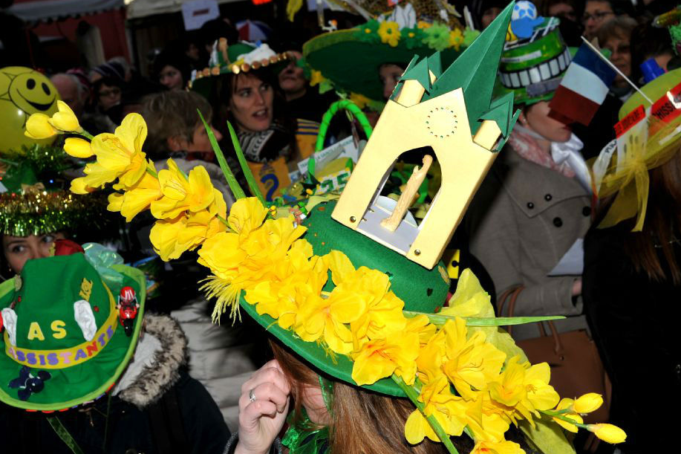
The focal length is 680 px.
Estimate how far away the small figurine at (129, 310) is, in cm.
247.5
